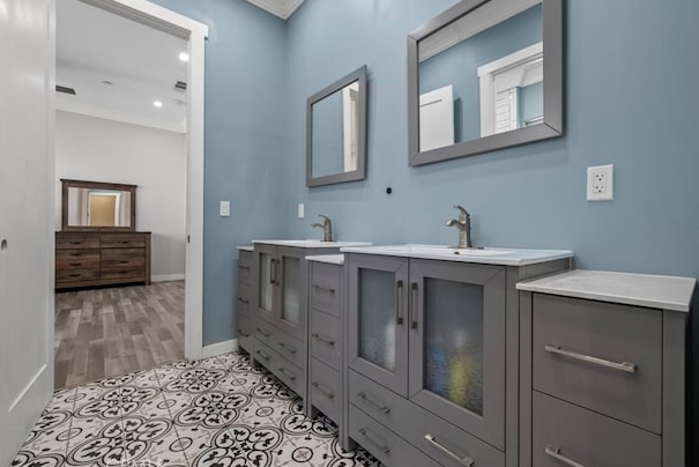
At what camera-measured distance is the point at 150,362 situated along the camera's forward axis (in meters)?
2.33

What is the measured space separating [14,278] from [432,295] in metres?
1.74

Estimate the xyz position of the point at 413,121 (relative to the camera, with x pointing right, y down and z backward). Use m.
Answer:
(0.34, -0.59, -1.66)

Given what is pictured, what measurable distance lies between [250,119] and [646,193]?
2.58m

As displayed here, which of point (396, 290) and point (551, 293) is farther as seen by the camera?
point (396, 290)

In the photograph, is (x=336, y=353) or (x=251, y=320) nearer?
(x=336, y=353)

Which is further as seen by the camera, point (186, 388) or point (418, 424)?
point (186, 388)

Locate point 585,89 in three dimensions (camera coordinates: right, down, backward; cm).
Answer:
(84, -52, -111)

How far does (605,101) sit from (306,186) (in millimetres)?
1914

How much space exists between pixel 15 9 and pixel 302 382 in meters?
2.10

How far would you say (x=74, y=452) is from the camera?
1.40 m

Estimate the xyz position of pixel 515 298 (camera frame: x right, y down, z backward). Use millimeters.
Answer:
(448, 175, -843)

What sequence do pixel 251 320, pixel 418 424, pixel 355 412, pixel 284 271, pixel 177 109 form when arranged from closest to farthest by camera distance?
pixel 418 424 → pixel 355 412 → pixel 284 271 → pixel 251 320 → pixel 177 109

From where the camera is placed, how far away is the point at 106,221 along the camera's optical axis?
5180 millimetres

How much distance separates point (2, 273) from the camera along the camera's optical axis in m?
1.28

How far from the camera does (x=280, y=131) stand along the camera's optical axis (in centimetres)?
283

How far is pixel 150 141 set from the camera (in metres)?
5.66

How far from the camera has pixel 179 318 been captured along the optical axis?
343 cm

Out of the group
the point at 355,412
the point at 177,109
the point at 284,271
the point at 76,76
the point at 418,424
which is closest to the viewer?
the point at 418,424

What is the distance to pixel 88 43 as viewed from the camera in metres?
3.30

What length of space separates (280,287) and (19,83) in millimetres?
1496

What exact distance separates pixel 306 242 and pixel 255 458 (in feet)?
3.99

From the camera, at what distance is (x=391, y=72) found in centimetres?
183
